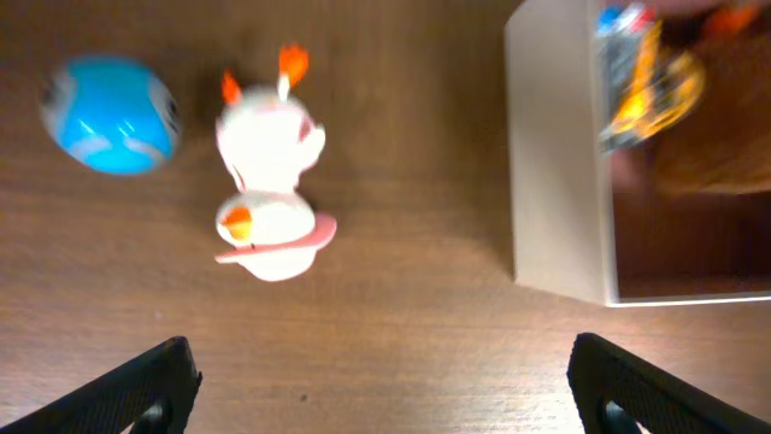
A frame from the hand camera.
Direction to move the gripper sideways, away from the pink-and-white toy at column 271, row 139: right.
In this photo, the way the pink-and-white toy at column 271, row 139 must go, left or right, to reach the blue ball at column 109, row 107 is left.
